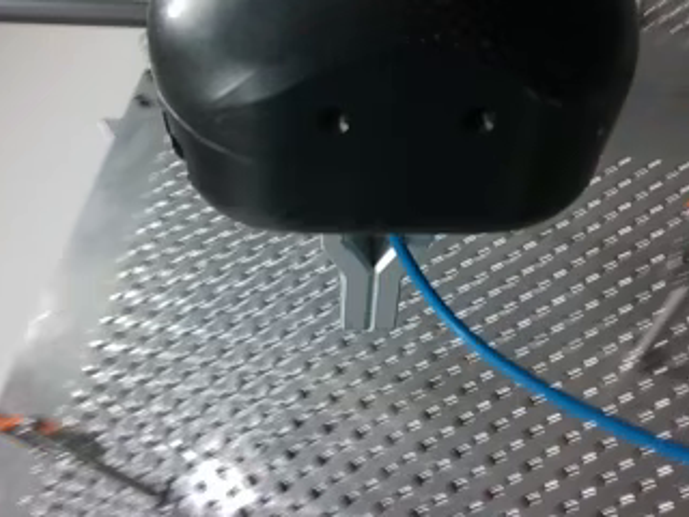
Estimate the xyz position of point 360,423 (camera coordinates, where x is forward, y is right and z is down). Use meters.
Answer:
(0.404, 0.010, 0.102)

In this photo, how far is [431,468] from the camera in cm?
38.6

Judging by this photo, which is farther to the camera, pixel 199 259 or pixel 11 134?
pixel 11 134

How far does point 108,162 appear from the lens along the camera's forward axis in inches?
21.26

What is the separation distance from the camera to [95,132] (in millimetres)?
588

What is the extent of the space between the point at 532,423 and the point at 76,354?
1.009 feet

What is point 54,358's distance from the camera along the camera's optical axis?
45.4 cm

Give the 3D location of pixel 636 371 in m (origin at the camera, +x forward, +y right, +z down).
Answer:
(0.401, 0.175, 0.068)

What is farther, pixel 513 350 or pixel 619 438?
pixel 513 350

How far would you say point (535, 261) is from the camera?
447 mm

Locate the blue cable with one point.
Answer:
(543, 393)

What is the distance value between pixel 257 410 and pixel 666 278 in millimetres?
275

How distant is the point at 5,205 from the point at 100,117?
11.7 cm

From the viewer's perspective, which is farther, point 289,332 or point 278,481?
point 289,332

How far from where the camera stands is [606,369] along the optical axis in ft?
1.33

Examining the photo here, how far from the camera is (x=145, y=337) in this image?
1.490 feet

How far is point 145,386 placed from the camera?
1.423 feet

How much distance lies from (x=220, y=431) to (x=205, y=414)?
1.6 centimetres
